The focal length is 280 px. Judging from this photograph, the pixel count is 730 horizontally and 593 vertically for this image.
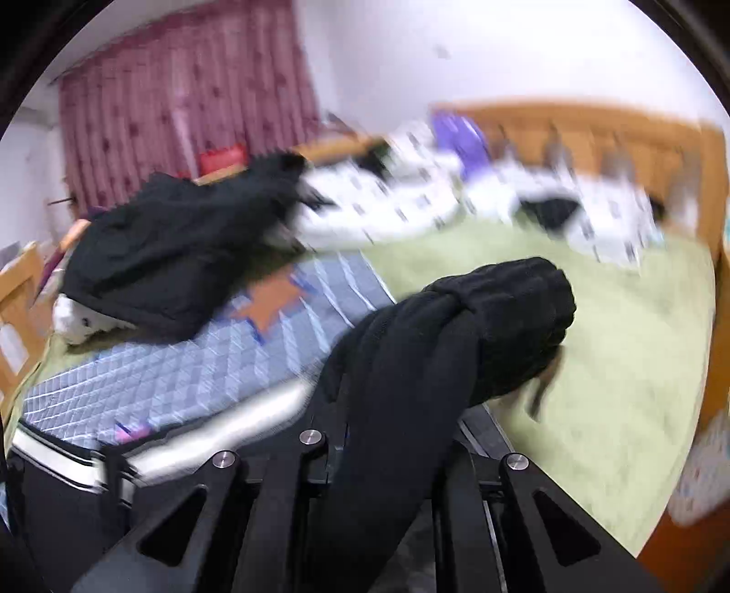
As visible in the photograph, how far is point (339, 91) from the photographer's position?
5.962 ft

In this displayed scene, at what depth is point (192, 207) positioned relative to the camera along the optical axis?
40.9 centimetres

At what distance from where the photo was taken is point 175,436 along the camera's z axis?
0.719 ft

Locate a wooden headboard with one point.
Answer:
(594, 137)

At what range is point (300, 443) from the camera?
0.075 metres

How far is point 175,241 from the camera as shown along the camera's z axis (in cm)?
39.2

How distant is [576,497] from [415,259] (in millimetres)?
458

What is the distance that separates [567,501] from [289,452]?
0.077 m

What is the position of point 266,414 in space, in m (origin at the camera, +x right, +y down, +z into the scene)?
(-0.090, 0.089, 0.221)

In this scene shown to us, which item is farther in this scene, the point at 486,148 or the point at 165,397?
the point at 486,148

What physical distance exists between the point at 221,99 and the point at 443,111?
1.748m

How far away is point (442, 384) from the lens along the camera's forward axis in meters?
0.076

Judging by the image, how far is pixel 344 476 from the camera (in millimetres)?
67

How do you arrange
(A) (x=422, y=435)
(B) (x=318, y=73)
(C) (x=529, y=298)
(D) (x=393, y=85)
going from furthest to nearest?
(B) (x=318, y=73) → (D) (x=393, y=85) → (C) (x=529, y=298) → (A) (x=422, y=435)

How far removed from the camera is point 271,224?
0.524 meters

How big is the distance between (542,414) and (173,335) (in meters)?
0.508

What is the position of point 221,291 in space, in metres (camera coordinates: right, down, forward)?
(-0.259, -0.035, 0.444)

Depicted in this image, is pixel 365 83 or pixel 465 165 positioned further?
pixel 365 83
